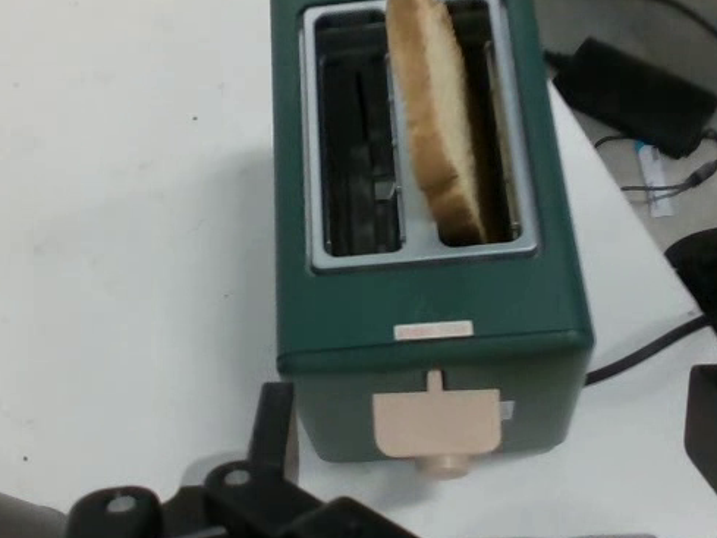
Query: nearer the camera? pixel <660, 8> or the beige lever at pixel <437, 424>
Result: The beige lever at pixel <437, 424>
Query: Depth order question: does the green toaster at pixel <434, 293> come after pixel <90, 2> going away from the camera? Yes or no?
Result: No
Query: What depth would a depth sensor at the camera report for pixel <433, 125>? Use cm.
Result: 33.8 centimeters
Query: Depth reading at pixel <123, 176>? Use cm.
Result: 59.2 centimeters
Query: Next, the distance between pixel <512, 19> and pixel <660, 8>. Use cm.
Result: 99.7 centimeters
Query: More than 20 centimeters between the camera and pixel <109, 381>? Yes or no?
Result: Yes
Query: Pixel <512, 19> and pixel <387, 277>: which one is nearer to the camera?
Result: Pixel <387, 277>
